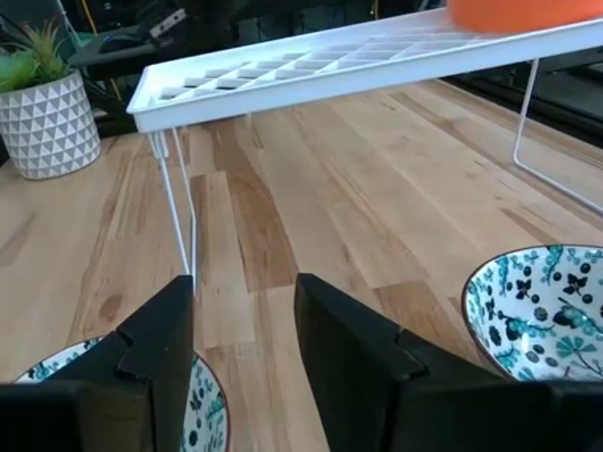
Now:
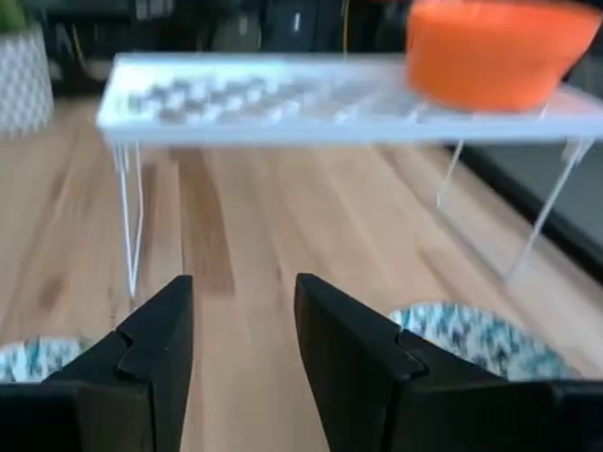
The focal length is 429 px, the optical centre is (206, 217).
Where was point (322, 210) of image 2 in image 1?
[384, 188]
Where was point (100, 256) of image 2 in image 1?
[157, 265]
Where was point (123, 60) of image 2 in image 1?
[152, 68]
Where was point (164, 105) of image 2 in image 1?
[197, 88]
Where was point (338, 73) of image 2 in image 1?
[374, 35]
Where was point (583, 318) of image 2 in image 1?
out of view
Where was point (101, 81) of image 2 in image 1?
hidden
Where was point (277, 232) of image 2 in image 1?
[338, 216]
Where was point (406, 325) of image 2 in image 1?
[505, 274]
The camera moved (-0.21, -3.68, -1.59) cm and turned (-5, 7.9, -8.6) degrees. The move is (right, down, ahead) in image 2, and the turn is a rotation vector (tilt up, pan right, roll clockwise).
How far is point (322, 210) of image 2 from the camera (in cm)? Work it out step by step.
In image 1: (384, 188)
Lens distortion: small
With the camera's turn undone = (384, 188) rotated by (5, -7.9, 8.6) degrees = (324, 174)
Parallax in y = 174 − 210 = -36 px
Pixels from centre = 174 − 217 = -43 px
Depth = (focal length × move down − pixels from centre × move ahead) ÷ parallax = (429 × (-3.68) − (-43) × (-1.59)) ÷ (-36) = (-1578.72 − 68.37) ÷ (-36) = -1647.09 ÷ (-36) = 45.8 cm
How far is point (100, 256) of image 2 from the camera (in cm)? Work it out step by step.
In image 1: (157, 265)
Lens distortion: small
With the camera's turn undone = (157, 265) rotated by (5, -7.9, 8.6) degrees = (92, 216)
Parallax in y = 216 − 256 = -40 px
Pixels from centre = 216 − 217 = -1 px
Depth = (focal length × move down − pixels from centre × move ahead) ÷ parallax = (429 × (-3.68) − (-1) × (-1.59)) ÷ (-40) = (-1578.72 − 1.59) ÷ (-40) = -1580.31 ÷ (-40) = 39.5 cm
